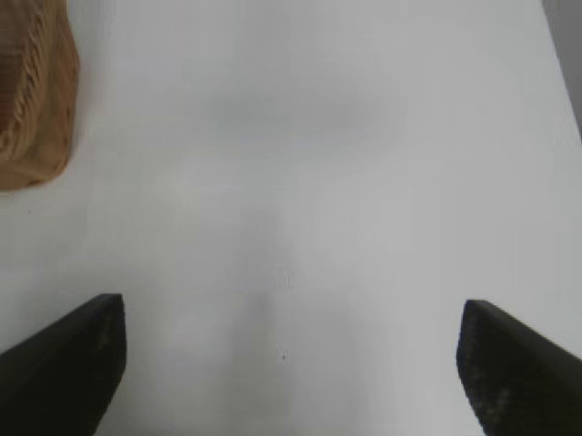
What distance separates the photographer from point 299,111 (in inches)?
14.48

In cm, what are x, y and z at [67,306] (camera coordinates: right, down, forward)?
(-15.2, 6.7, 31.7)

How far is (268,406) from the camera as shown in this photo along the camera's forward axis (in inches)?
11.35

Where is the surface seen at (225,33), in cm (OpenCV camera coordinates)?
(-5.9, -14.9, 39.9)

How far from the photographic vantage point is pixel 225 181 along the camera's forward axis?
34.9cm

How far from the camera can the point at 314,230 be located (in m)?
0.332

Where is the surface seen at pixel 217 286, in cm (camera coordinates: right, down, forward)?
(-5.2, 5.4, 31.9)

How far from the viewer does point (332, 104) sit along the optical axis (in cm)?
37.0

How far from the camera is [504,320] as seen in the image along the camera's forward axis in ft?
0.347

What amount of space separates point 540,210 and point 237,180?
0.713 ft

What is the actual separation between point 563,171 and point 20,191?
1.311 ft

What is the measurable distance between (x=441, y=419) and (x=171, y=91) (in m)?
0.306

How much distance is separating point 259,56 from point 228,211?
0.137 metres

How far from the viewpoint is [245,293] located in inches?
12.46

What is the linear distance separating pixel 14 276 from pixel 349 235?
0.237 metres

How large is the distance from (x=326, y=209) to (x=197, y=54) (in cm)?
17.4

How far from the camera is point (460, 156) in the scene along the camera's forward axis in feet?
1.144

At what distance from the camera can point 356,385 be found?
0.291 m
